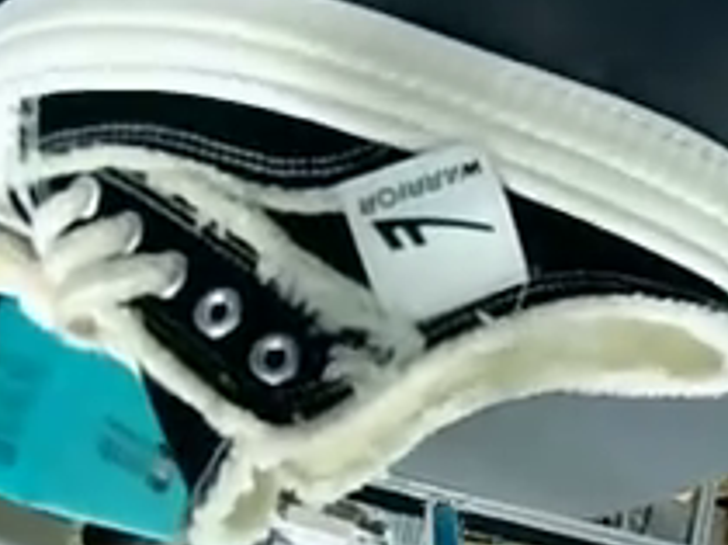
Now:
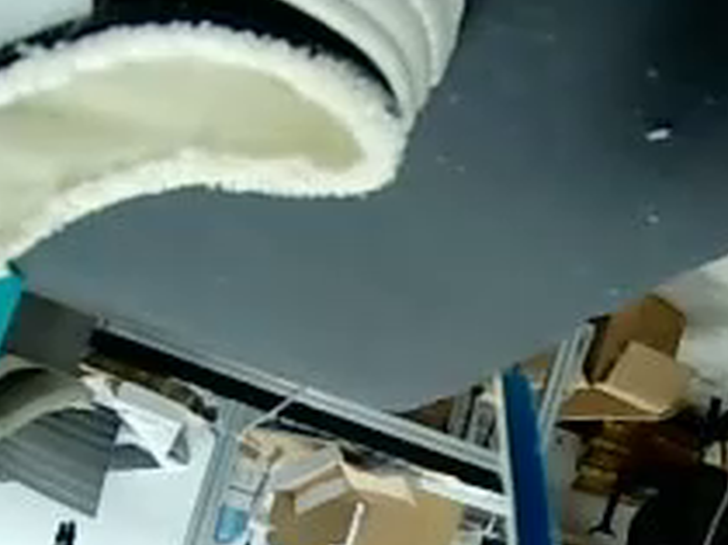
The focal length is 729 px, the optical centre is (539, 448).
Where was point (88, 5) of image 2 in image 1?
[524, 274]
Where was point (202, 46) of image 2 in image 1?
[631, 310]
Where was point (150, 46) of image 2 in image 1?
[587, 311]
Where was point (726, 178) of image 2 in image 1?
out of view
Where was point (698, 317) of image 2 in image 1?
out of view
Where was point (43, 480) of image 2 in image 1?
out of view
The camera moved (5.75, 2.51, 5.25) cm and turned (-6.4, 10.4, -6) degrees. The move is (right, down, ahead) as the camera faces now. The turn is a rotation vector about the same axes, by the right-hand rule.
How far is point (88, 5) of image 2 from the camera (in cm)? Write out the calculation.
In image 1: (524, 274)
Lens distortion: too large to triangulate
Depth ≈ 9.7 cm
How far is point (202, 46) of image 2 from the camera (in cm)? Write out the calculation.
In image 1: (631, 310)
Lens distortion: too large to triangulate
Depth ≈ 10.8 cm
